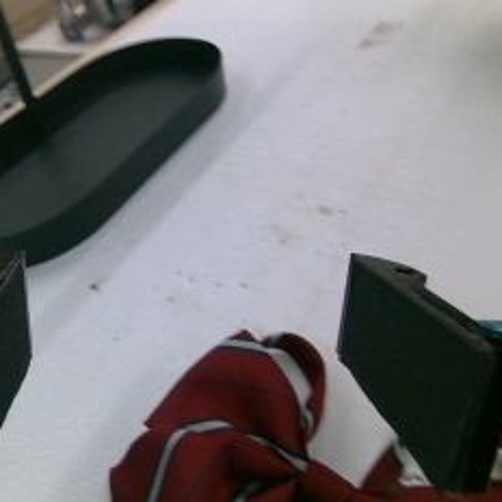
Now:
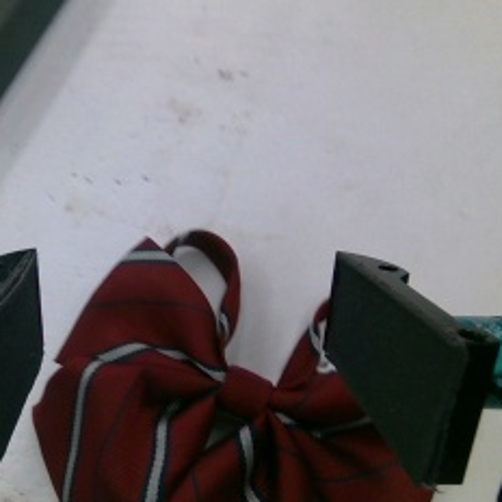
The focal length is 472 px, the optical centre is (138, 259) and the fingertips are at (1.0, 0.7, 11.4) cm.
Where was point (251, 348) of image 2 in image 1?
[333, 452]
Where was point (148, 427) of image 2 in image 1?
[226, 499]
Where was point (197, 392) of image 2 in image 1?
[278, 476]
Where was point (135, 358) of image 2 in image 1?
[221, 432]
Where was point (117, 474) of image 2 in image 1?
out of view
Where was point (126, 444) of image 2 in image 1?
out of view
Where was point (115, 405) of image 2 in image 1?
[197, 472]
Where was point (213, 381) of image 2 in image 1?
[294, 469]
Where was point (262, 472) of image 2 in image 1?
out of view
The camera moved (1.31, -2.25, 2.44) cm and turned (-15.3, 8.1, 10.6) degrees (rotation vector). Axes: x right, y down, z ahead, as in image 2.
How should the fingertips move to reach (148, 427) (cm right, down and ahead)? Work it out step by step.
In image 1: (226, 499)
Lens distortion: small
Corrected for the turn = (226, 499) rotated by (15.3, -8.1, -10.6) degrees = (181, 342)
Parallax in y = 342 − 427 = -85 px
Pixels from centre = 342 − 259 = 83 px
Depth = (focal length × move down − pixels from centre × move ahead) ÷ parallax = (472 × (-2.25) − 83 × 2.44) ÷ (-85) = (-1062 − 202.52) ÷ (-85) = -1264.52 ÷ (-85) = 14.9 cm
Right of the camera = (x − centre x) × depth ÷ focal length = (148 − 138) × 14.9 ÷ 472 = 0.3 cm
Down from the camera = (y − centre y) × depth ÷ focal length = (427 − 259) × 14.9 ÷ 472 = 5.3 cm
Offset = (right, down, depth) − fingertips = (0.3, 5.3, 14.9) − (1.0, 0.7, 11.4) = (-0.7, 4.6, 3.5) cm
Between the fingers? no
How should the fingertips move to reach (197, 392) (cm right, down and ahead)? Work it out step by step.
In image 1: (278, 476)
Lens distortion: small
Corrected for the turn = (278, 476) rotated by (15.3, -8.1, -10.6) degrees = (223, 313)
Parallax in y = 313 − 392 = -79 px
Pixels from centre = 313 − 259 = 54 px
Depth = (focal length × move down − pixels from centre × move ahead) ÷ parallax = (472 × (-2.25) − 54 × 2.44) ÷ (-79) = (-1062 − 131.76) ÷ (-79) = -1193.76 ÷ (-79) = 15.1 cm
Right of the camera = (x − centre x) × depth ÷ focal length = (197 − 138) × 15.1 ÷ 472 = 1.9 cm
Down from the camera = (y − centre y) × depth ÷ focal length = (392 − 259) × 15.1 ÷ 472 = 4.3 cm
Offset = (right, down, depth) − fingertips = (1.9, 4.3, 15.1) − (1.0, 0.7, 11.4) = (0.9, 3.6, 3.7) cm
Between the fingers? no
